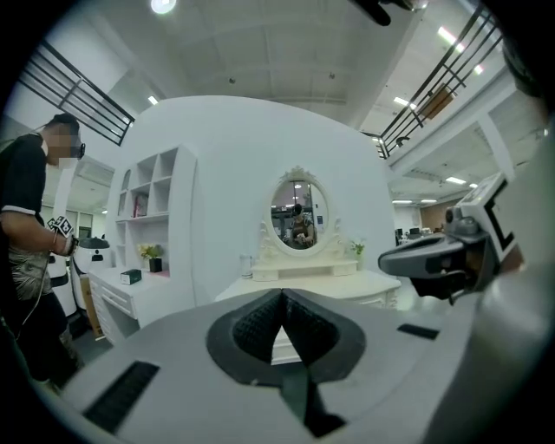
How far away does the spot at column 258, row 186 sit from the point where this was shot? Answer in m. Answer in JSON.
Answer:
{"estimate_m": 1.064}
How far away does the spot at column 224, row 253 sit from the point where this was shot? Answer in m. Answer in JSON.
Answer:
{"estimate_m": 1.020}
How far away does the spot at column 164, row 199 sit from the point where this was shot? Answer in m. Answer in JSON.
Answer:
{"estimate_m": 0.977}
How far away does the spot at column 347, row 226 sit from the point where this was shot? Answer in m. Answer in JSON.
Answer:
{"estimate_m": 0.983}
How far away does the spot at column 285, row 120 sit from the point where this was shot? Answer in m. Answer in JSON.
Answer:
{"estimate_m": 1.139}
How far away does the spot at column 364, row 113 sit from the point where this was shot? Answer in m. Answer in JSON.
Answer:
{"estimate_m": 3.275}
